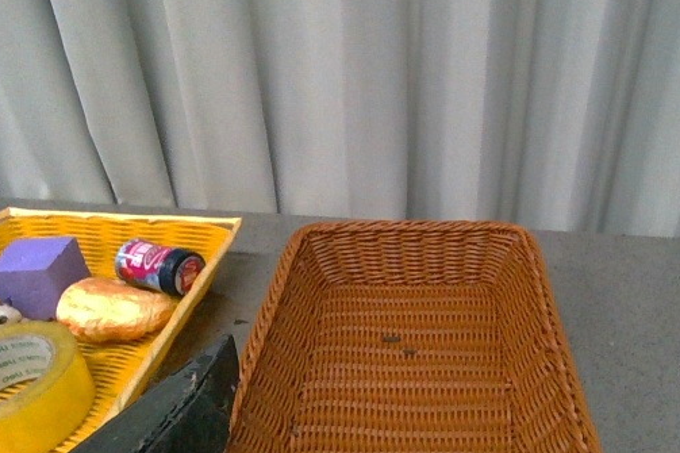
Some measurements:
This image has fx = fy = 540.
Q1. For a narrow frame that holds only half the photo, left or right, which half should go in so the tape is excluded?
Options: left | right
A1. right

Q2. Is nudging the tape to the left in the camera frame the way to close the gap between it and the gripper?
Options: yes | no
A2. no

